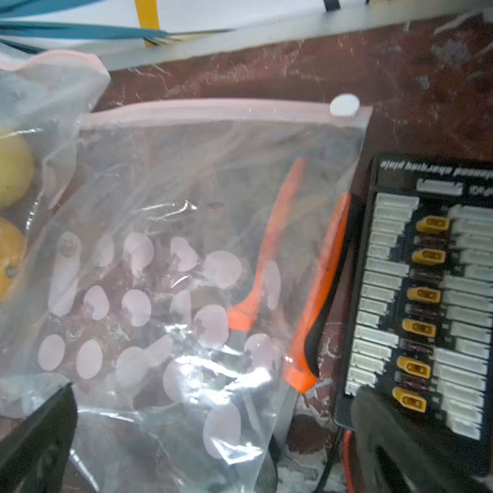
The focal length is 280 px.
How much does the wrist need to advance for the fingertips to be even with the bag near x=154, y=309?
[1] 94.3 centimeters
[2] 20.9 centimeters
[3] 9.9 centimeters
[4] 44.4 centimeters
3

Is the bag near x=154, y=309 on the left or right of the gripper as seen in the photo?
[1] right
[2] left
2

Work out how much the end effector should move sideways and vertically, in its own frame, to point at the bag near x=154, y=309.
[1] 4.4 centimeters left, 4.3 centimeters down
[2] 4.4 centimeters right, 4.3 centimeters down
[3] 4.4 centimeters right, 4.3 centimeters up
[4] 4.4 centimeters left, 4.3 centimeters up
1

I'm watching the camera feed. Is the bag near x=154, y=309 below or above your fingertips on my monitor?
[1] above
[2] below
1

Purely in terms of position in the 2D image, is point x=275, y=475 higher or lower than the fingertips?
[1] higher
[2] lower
2

